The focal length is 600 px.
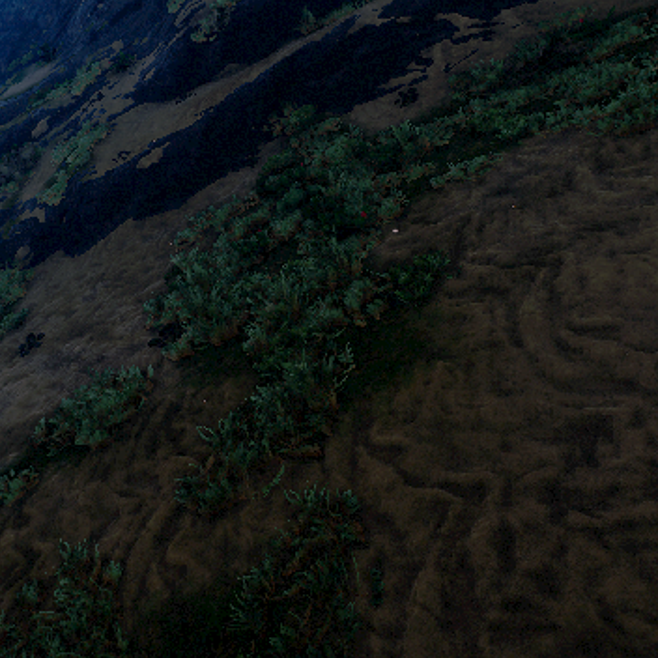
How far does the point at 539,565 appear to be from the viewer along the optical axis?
2.67 m

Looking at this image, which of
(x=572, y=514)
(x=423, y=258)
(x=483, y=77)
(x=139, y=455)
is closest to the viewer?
(x=572, y=514)

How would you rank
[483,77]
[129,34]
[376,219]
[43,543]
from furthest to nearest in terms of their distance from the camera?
[129,34] > [483,77] > [376,219] > [43,543]

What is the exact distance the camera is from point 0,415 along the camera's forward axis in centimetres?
708

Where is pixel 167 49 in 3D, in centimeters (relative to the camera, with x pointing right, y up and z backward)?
(-412, 711, -1402)

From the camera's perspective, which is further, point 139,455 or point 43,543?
point 139,455

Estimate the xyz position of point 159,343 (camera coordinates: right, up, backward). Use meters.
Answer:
(-1.90, -0.13, -6.61)

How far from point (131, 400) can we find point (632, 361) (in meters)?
4.07

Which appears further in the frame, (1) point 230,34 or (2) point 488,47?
(1) point 230,34

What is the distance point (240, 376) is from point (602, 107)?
15.2 ft

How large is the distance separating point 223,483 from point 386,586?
51.4 inches

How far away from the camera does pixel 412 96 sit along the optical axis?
941 centimetres

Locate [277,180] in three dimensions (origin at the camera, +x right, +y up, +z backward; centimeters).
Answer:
(-79, 227, -879)

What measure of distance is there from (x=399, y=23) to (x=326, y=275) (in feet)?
23.0

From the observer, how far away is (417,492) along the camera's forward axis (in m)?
3.24

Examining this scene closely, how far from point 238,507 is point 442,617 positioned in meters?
1.50

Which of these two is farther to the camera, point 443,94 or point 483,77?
point 443,94

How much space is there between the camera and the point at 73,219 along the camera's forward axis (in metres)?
12.0

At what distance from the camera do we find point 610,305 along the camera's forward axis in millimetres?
3762

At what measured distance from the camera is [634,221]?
436 cm

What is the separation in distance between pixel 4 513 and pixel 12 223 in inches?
405

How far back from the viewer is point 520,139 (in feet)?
21.5

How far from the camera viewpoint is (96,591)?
3781 millimetres
